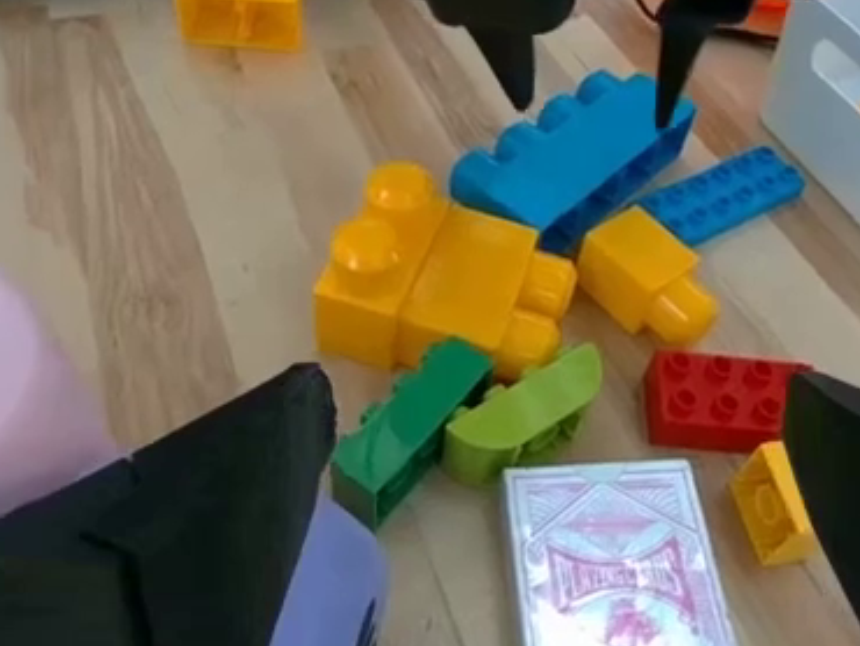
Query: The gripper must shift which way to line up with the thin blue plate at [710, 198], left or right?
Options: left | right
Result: right
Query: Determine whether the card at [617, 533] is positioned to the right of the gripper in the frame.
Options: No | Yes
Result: Yes
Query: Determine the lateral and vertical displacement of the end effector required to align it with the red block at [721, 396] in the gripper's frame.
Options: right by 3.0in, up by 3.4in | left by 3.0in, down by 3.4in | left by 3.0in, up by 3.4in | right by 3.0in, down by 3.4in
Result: right by 3.0in, down by 3.4in
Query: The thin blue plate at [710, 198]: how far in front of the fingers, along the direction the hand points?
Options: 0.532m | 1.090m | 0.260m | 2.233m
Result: 0.260m
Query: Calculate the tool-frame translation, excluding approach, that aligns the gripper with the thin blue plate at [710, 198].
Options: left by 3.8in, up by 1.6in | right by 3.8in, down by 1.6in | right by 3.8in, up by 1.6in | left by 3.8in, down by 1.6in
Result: right by 3.8in, down by 1.6in
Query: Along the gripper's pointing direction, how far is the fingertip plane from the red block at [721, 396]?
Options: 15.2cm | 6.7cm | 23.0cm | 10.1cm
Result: 15.2cm
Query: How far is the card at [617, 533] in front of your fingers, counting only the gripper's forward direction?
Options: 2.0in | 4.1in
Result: 4.1in
